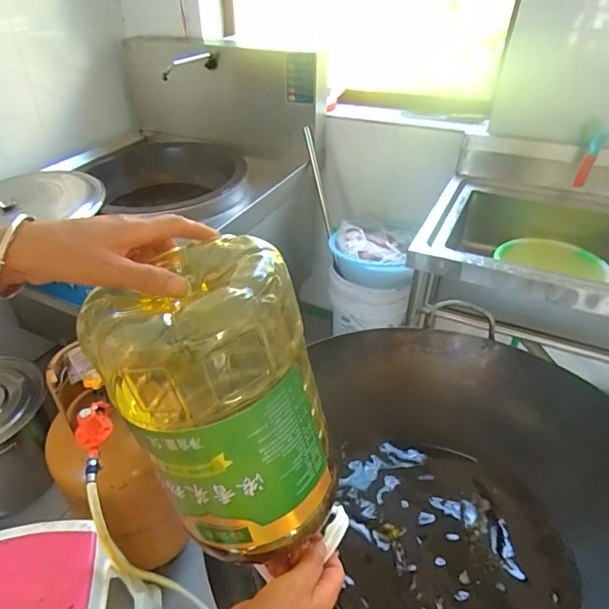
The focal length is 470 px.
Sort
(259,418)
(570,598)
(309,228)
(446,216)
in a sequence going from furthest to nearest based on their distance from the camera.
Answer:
(309,228)
(446,216)
(570,598)
(259,418)

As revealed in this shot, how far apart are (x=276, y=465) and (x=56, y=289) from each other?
1378 mm

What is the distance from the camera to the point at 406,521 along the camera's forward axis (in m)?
0.683

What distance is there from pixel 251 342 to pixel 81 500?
96.1 cm

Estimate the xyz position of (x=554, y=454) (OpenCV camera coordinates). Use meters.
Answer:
(0.375, 0.227, 0.726)

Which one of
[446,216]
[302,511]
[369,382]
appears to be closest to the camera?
[302,511]

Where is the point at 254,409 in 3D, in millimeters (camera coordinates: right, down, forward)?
(-34, 71, 314)

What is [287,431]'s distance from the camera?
13.56 inches

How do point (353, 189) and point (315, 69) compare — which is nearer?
point (315, 69)

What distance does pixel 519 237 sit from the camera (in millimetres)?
1543

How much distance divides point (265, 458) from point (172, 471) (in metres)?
0.070

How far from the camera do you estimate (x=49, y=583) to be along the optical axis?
813 mm

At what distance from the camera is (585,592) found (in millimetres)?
603

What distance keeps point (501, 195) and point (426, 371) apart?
3.057ft

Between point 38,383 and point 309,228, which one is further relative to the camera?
point 309,228

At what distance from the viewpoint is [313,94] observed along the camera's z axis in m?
1.756

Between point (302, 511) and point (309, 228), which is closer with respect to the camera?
point (302, 511)

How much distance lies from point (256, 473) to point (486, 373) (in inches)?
22.56

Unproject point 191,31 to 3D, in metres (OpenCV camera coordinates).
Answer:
(-0.578, -1.383, 2.343)

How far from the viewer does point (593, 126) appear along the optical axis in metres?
1.341

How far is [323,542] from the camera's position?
42.8 centimetres

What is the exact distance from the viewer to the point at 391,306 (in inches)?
68.87

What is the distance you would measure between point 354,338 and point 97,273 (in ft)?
1.820
